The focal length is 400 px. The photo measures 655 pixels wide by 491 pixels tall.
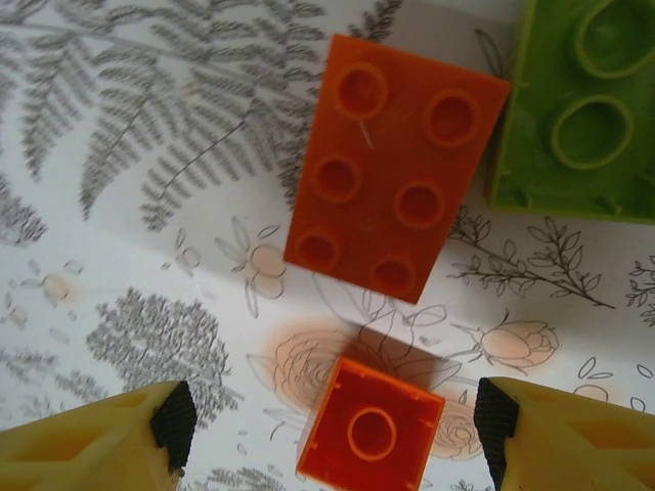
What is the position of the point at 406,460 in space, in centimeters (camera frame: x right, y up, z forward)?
(2.0, -5.7, 10.4)

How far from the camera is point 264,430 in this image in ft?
0.477

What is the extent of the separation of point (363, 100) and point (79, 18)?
0.077m

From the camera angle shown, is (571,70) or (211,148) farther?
(211,148)

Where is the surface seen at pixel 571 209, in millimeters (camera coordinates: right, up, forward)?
(48, 7, 78)

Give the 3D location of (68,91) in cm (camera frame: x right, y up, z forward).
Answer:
(-6.9, 4.1, 10.4)

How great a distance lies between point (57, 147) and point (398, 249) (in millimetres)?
101

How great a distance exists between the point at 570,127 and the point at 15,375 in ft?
0.696

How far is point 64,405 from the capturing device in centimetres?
16.6

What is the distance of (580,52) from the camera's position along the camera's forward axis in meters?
0.067

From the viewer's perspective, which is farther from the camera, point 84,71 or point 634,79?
point 84,71

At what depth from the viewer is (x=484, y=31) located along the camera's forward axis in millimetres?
79

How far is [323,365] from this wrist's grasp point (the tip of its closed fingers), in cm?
3.3

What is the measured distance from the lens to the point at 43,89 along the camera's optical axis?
0.105m

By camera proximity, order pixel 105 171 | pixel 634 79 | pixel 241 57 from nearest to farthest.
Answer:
1. pixel 634 79
2. pixel 241 57
3. pixel 105 171

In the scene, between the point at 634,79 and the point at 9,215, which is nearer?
the point at 634,79

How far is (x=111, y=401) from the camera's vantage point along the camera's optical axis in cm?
7.8

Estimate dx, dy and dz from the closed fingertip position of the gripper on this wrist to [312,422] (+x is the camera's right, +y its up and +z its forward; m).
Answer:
(-0.006, -0.013, 0.016)

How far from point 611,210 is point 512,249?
0.96 inches

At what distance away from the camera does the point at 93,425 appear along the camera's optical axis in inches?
2.73

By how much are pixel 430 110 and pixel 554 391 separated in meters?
0.061

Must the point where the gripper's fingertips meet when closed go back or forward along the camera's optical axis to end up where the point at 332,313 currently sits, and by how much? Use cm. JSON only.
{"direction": "forward", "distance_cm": 2.3}

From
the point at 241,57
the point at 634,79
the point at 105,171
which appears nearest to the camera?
the point at 634,79

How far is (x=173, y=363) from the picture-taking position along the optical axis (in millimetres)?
140

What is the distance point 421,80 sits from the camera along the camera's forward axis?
0.067m

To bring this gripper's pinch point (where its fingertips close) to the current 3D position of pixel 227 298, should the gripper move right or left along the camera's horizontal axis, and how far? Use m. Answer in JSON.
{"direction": "left", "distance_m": 0.033}
